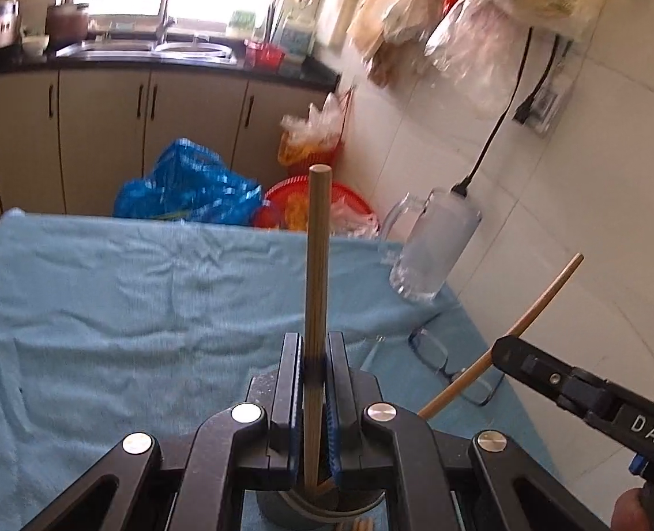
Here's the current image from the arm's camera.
The dark cup at (311, 515) has a depth from the camera of 18 centimetres.
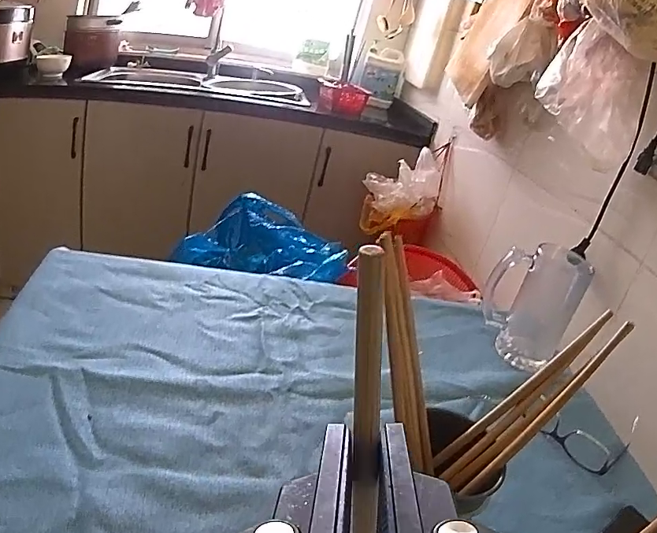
The dark grey utensil cup at (475, 482) has a depth from the camera of 28 centimetres.
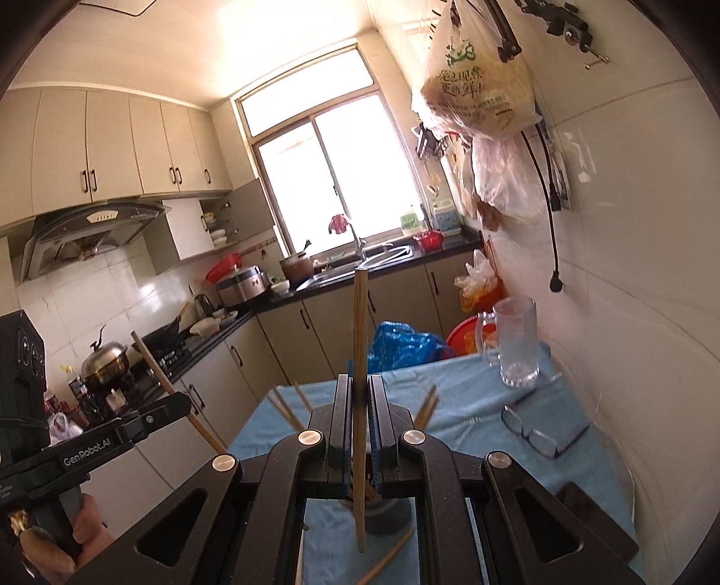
The dark holder cup at (387, 514) has a depth from the camera of 25 centimetres.
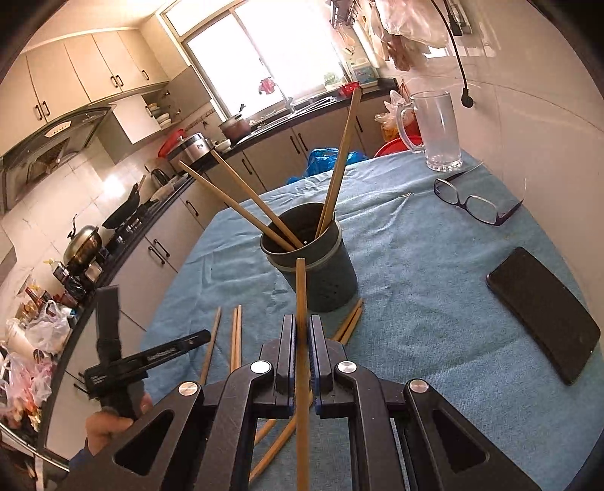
The dark grey round utensil holder at (321, 279) has a depth from the camera of 23 centimetres.
